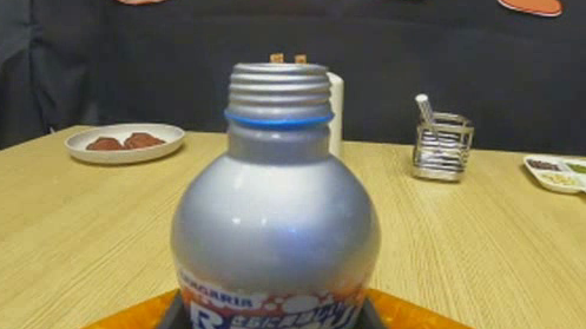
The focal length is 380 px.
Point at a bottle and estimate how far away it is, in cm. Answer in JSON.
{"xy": [274, 222], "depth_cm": 10.0}
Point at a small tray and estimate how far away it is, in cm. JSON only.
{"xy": [566, 175], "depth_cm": 46.6}
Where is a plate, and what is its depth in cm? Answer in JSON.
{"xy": [105, 157], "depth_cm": 56.3}
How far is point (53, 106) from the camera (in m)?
0.906
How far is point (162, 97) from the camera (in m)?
0.879
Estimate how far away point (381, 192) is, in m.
0.458
